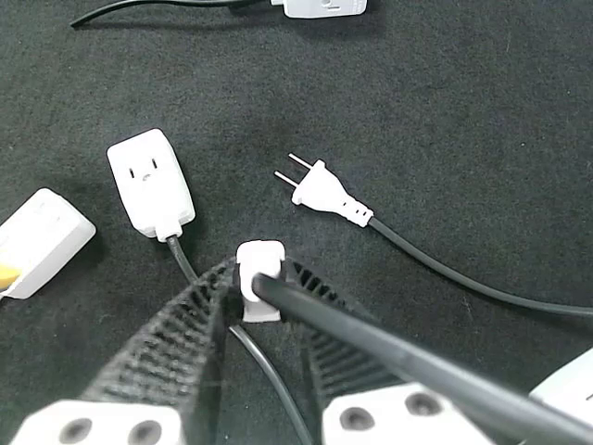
Q: Is the distance from the camera to the white plug near column 260, row 257 smaller than the distance from the camera to the loose two-prong plug near column 324, row 192?
A. Yes
B. No
A: A.
Q: Report the depth value at the surface at column 496, row 375.
A. 382 millimetres
B. 180 millimetres
A: B.
Q: Which is at a greater distance from the camera, the surface at column 339, row 97 or the surface at column 296, row 383?
A. the surface at column 296, row 383
B. the surface at column 339, row 97
A: B.
